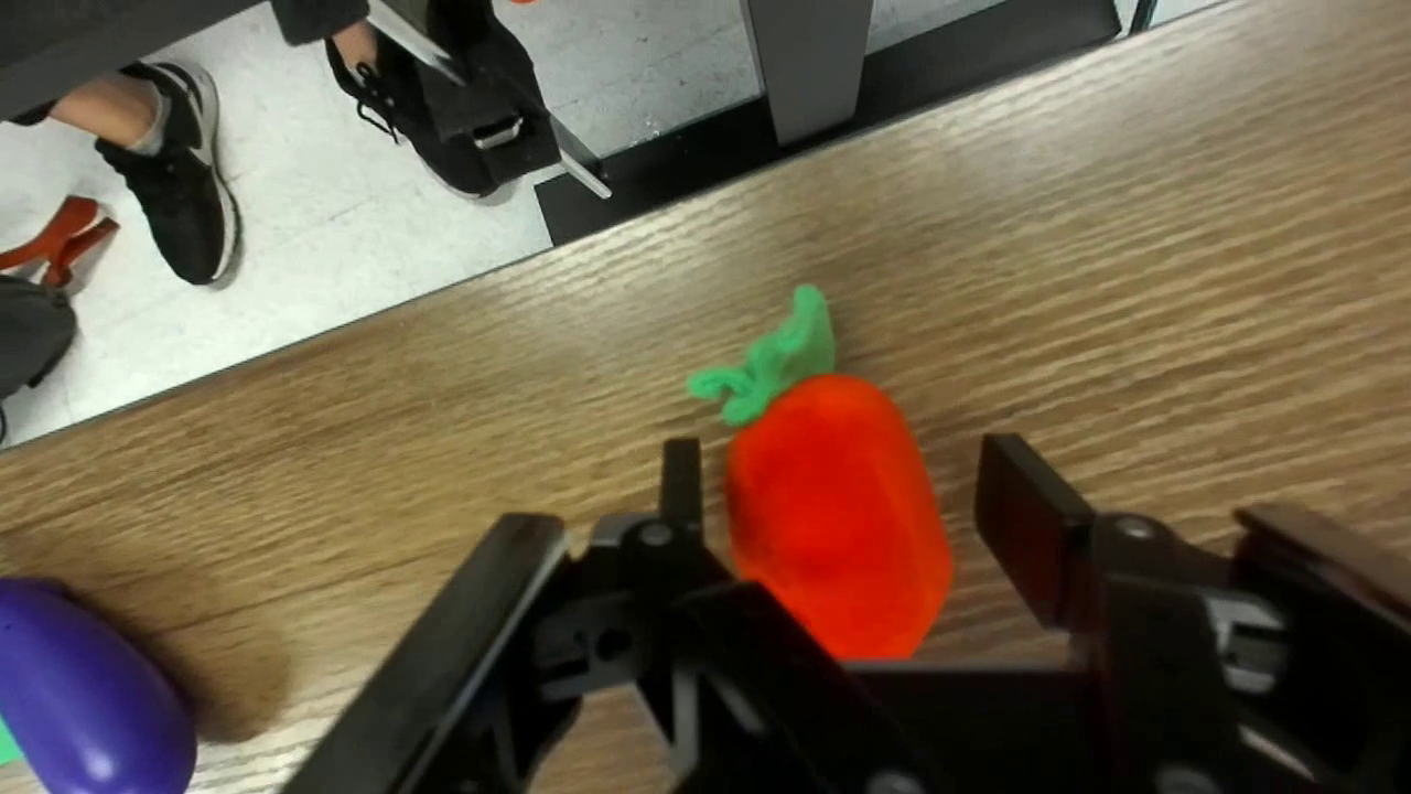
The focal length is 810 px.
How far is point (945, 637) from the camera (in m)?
0.198
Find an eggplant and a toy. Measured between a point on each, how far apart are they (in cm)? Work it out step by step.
Eggplant: pixel (88, 696), depth: about 19.5 cm
Toy: pixel (842, 528), depth: about 14.4 cm
Offset across the image: about 18.0 cm
Depth offset = 19.5 - 14.4 = 5.1 cm
Straight-line distance = sqrt(offset across the image^2 + depth offset^2) = sqrt(18.0^2 + 5.1^2) = 18.7 cm
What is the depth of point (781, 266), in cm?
19.5
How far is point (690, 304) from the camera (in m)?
0.197
